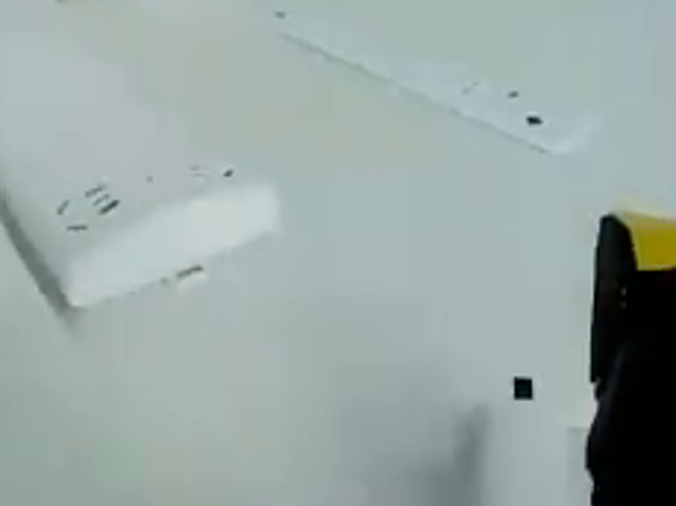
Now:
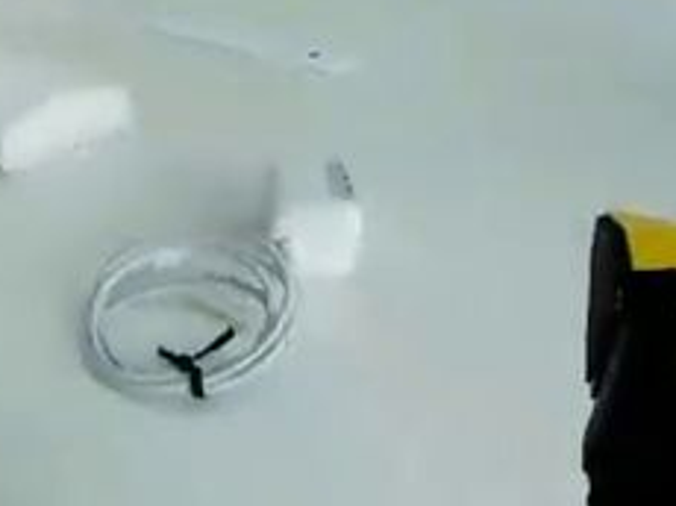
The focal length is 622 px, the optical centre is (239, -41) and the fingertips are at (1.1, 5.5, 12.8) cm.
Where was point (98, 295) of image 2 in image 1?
out of view
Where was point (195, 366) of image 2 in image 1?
out of view
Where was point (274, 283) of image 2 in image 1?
out of view
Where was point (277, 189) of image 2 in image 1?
[481, 493]
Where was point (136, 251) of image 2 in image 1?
out of view
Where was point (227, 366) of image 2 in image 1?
out of view
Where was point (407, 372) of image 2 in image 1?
out of view
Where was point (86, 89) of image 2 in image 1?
[206, 189]
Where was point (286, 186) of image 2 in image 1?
[496, 499]
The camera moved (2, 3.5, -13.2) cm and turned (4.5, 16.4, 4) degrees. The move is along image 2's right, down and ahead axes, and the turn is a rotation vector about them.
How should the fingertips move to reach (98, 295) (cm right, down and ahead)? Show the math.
Same point in image 1: out of view, so can't triangulate
Estimated depth ~ 19.8 cm
Right of the camera ~ -5.1 cm
Down from the camera ~ 12.2 cm
Offset = (right, down, depth) - fingertips = (-5.1, 12.2, 19.8) - (1.1, 5.5, 12.8) = (-6.2, 6.7, 7.0) cm
Between the fingers? no
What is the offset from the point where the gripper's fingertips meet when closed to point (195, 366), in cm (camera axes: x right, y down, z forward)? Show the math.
Same point in image 1: out of view, so can't triangulate
Estimated depth ~ 16.8 cm
Right of the camera ~ -1.4 cm
Down from the camera ~ 13.0 cm
Offset = (right, down, depth) - fingertips = (-1.4, 13.0, 16.8) - (1.1, 5.5, 12.8) = (-2.5, 7.5, 4.0) cm
Between the fingers? no
